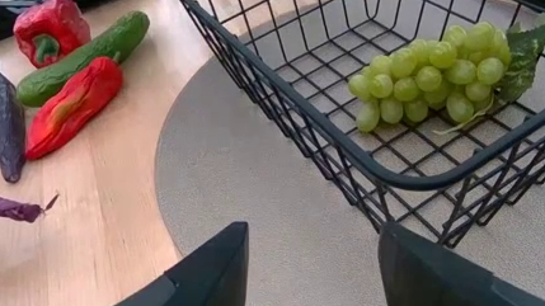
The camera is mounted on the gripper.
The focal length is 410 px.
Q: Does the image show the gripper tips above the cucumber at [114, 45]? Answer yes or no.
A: no
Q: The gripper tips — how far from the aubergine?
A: 0.409 m
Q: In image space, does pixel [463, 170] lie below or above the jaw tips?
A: above
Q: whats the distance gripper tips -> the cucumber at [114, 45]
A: 0.412 m
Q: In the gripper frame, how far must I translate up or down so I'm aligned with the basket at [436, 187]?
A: up: 0.010 m
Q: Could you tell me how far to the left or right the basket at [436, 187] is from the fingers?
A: right: 0.035 m
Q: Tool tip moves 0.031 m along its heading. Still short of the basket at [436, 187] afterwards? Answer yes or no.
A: no
